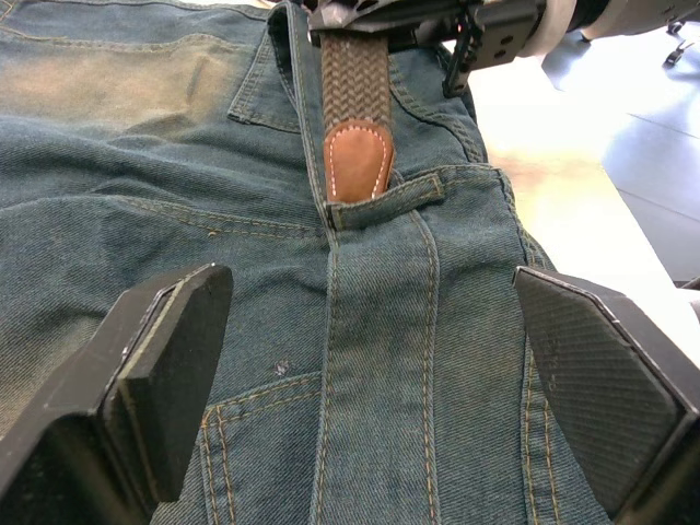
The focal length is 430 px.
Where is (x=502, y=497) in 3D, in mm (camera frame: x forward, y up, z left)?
(148, -82, -53)

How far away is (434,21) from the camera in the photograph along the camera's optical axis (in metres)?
0.207

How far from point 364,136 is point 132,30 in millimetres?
251

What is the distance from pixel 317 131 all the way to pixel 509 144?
0.463 ft

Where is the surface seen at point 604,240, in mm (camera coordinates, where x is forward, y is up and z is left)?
(237, 12, -142)

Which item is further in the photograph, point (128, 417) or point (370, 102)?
point (370, 102)

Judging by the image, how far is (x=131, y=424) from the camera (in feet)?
0.200

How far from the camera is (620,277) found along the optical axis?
8.69 inches

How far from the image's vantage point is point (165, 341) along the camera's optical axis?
6.5 cm

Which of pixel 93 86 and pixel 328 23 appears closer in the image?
pixel 328 23

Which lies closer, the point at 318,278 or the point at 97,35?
the point at 318,278

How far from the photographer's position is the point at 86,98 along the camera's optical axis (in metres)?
0.280

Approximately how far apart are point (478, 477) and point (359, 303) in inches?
3.08

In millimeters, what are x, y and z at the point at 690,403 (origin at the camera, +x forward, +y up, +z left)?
(56, -19, -45)

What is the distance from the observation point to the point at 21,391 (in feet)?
0.512

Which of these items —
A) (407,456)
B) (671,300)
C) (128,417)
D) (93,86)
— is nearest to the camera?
(128,417)

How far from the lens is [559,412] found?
0.277 ft

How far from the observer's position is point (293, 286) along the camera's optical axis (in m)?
0.194

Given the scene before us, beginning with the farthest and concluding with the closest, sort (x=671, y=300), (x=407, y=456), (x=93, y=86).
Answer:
1. (x=93, y=86)
2. (x=671, y=300)
3. (x=407, y=456)

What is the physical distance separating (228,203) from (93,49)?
0.199 meters

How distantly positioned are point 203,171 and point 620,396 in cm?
21.1

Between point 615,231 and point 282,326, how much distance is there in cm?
19.4

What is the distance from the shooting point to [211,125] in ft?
0.864
